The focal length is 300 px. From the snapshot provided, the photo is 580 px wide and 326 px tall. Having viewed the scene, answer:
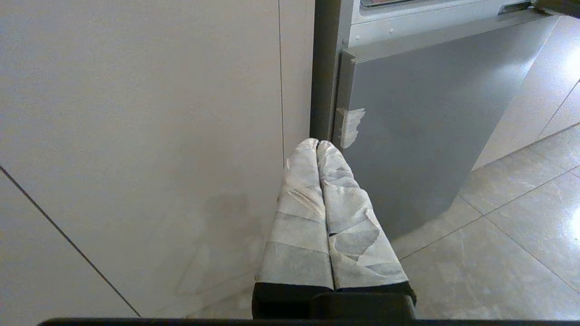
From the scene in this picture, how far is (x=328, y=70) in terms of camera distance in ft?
1.965

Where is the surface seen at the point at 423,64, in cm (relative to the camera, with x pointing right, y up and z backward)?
(28.6, 21.7, -62.6)

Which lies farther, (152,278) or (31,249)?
(152,278)

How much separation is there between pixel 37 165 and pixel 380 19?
65.4 cm

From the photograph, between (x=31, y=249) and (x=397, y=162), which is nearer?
(x=31, y=249)

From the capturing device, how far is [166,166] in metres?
0.568

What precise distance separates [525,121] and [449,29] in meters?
0.949

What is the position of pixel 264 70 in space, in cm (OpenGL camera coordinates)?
(-4.6, 17.3, -53.7)

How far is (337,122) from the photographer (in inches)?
25.62

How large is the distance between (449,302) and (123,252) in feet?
3.519

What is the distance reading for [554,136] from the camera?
5.378ft

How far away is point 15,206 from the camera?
48.6 centimetres

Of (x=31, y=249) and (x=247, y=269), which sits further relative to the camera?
(x=247, y=269)

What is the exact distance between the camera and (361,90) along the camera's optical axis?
1.920ft

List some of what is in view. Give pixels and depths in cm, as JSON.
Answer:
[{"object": "cabinet panel", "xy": [136, 136], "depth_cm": 50.3}]

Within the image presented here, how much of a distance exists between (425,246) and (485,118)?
56.3 cm

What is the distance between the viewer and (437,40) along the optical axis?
24.26 inches

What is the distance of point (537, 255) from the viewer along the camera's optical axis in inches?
46.65
